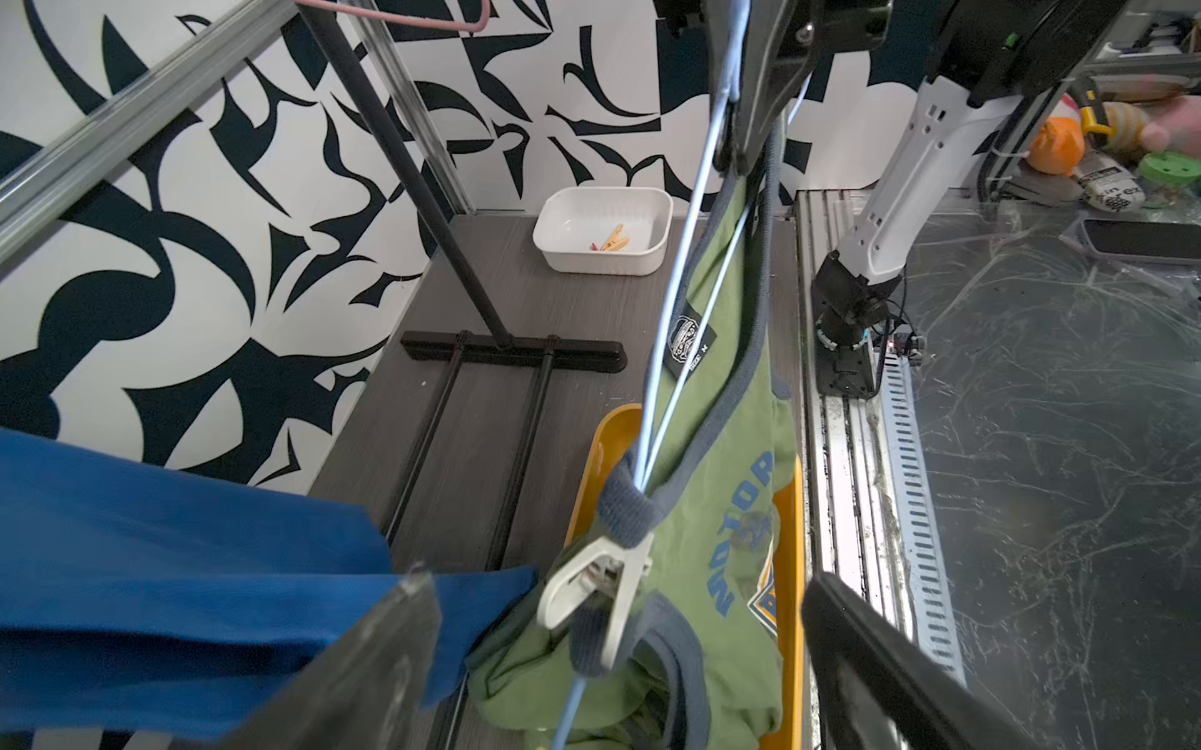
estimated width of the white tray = 0.252 metres
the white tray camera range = 0.732 metres
